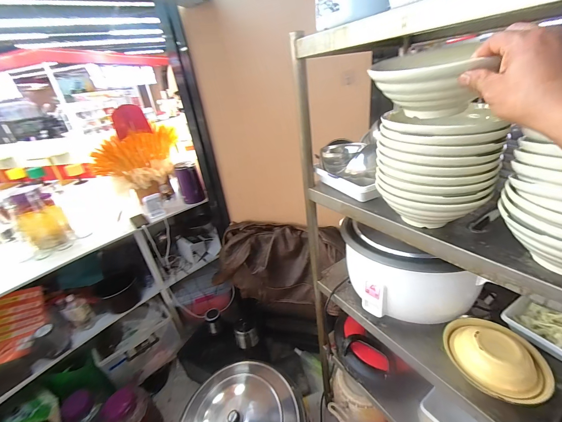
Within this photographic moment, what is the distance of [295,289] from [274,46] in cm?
128.3

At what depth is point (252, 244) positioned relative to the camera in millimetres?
1431

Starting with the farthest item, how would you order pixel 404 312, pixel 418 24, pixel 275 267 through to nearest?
pixel 275 267 → pixel 404 312 → pixel 418 24

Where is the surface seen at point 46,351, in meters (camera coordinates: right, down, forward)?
(-1.120, 0.672, 1.211)

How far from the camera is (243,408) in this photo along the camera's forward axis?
1.029 m

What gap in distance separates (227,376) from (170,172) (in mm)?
1131

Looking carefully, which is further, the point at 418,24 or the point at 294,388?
the point at 294,388

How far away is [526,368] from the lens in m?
0.560

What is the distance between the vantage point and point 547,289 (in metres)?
0.387

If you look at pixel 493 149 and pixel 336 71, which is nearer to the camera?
pixel 493 149

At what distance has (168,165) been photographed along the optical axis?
149.8 cm

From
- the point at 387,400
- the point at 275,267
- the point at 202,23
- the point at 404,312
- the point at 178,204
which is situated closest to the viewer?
the point at 404,312

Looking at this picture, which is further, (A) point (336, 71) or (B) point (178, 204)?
(B) point (178, 204)

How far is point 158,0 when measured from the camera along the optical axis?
0.959 metres

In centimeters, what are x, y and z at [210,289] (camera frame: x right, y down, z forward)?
(-47.9, 53.2, 171.2)

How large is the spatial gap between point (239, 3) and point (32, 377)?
6.588ft

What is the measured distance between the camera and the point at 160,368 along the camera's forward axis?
1.610 m

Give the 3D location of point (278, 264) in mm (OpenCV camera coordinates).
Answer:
(-16, 297, 1413)

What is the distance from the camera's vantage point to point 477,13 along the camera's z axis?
1.154 feet

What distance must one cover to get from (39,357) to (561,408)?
1930 mm

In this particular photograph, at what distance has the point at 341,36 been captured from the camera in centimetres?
51.1

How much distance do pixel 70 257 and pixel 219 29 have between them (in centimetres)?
130.7

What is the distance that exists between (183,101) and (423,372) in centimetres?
137.9
